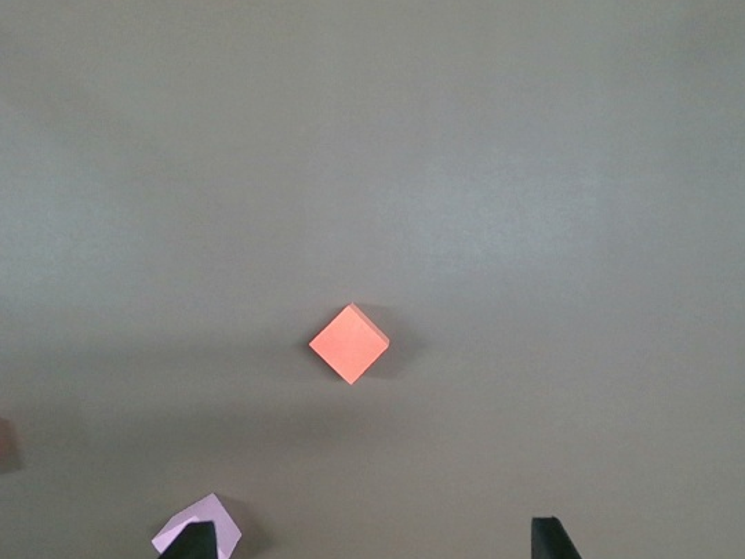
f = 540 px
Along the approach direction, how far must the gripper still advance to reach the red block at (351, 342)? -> 41.4 cm
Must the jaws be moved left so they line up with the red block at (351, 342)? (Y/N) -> Y
